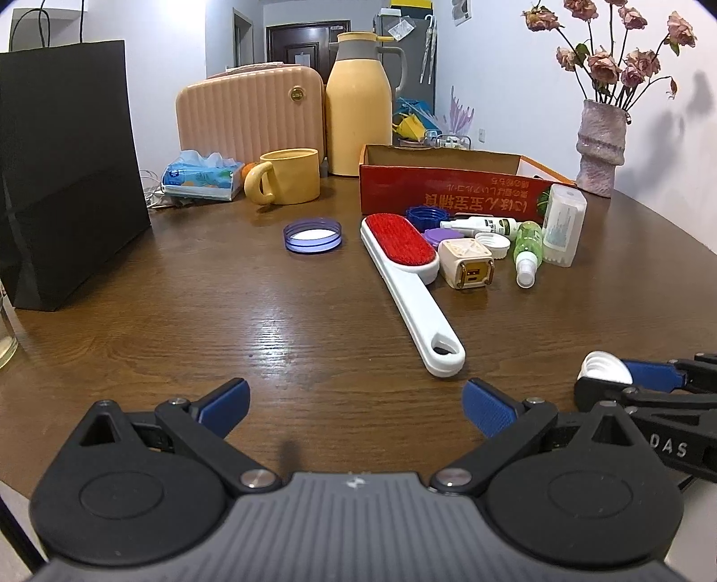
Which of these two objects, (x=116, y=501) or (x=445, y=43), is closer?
(x=116, y=501)

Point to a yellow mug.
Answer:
(286, 177)

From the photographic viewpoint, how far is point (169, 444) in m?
0.082

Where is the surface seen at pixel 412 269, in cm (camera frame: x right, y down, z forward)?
(4.6, -2.5, 28.2)

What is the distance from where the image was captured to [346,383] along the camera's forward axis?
0.211 metres

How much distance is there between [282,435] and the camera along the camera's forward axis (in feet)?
0.581

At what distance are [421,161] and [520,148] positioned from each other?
3.777ft

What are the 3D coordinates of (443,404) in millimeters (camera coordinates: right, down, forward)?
(53, 64, 194)

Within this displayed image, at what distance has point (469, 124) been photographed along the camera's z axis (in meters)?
2.005

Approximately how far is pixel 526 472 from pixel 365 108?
26.20 inches

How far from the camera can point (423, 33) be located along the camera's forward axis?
2.342 metres

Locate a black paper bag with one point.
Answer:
[66, 169]

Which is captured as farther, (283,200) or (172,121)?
(172,121)

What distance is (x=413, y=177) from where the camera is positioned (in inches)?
16.55

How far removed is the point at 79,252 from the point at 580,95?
1476 millimetres

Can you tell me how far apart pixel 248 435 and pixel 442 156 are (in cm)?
60.9

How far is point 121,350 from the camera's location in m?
0.231

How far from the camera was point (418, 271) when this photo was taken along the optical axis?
28.3 centimetres

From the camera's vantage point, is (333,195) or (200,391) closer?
(200,391)

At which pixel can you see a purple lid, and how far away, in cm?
(312, 235), 39.5 cm
